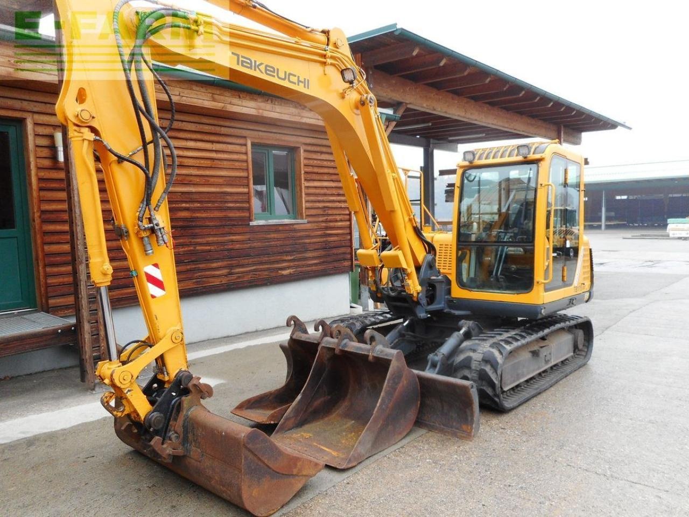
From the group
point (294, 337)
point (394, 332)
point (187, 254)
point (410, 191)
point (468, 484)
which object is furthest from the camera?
point (410, 191)

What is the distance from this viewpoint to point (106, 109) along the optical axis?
3.11 m

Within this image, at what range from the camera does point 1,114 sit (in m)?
5.62

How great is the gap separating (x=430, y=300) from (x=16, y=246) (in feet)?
15.3

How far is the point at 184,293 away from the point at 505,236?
429cm

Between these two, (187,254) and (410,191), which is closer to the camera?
(187,254)

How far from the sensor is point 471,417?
4043mm

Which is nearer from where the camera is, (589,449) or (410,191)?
(589,449)

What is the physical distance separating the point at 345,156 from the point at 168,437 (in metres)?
3.12

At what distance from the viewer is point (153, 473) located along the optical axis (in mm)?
3641

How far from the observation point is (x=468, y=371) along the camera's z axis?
177 inches

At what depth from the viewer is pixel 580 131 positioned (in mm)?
14711

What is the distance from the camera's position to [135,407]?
315 centimetres

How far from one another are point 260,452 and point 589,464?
2.29 m

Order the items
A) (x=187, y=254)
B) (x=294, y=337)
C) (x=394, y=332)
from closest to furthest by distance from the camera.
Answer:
(x=294, y=337), (x=394, y=332), (x=187, y=254)

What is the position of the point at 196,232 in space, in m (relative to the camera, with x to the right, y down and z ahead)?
(-2.05, -0.35, 7.34)

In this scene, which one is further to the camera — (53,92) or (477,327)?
(53,92)

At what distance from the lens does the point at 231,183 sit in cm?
773

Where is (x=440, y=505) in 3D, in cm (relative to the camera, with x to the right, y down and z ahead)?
(57, 147, 315)

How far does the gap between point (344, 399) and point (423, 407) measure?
65cm

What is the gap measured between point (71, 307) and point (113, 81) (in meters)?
3.94

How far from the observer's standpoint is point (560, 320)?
5.77 metres

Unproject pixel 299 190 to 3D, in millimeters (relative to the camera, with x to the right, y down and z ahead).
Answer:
(-740, -1121, 8719)
